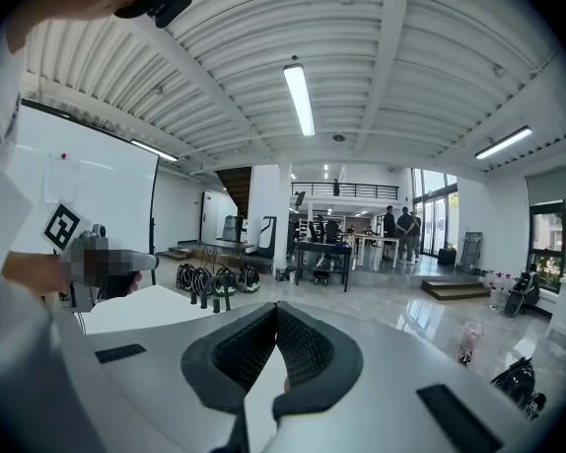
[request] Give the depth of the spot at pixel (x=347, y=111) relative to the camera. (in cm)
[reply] Somewhere near 184.7 cm.
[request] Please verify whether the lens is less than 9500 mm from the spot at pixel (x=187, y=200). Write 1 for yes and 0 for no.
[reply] 1
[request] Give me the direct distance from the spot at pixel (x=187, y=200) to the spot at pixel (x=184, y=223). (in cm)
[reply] It's about 82.1 cm.
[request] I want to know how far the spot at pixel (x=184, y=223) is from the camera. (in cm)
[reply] Roughly 471.4 cm.
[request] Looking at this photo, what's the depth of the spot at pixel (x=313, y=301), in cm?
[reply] Roughly 227.8 cm from the viewpoint.
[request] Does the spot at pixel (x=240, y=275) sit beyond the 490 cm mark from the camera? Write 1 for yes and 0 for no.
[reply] 0
